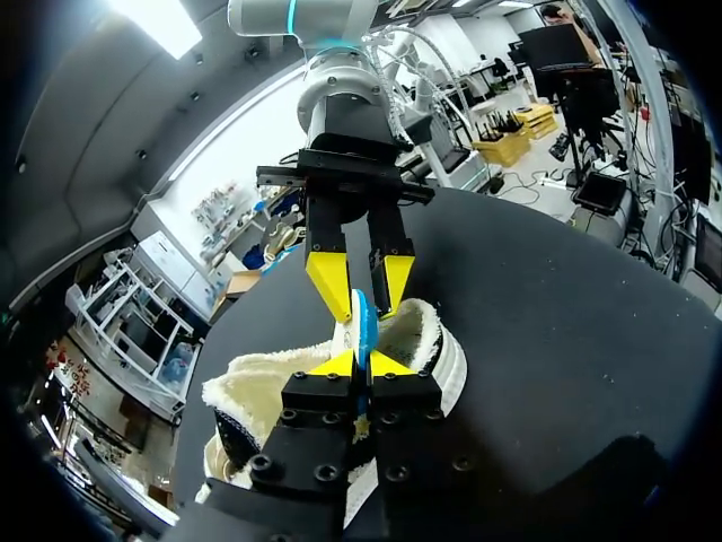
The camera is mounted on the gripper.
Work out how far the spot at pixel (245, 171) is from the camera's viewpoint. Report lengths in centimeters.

about 393.6 centimeters

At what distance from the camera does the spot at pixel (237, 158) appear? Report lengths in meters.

about 3.794 meters

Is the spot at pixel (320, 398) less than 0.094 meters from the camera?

yep

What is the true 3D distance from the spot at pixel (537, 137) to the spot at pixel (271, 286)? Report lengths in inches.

about 103.3 inches

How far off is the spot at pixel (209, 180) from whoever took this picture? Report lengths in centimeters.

about 377.3 centimeters

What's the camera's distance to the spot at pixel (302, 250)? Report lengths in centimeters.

about 54.2 centimeters

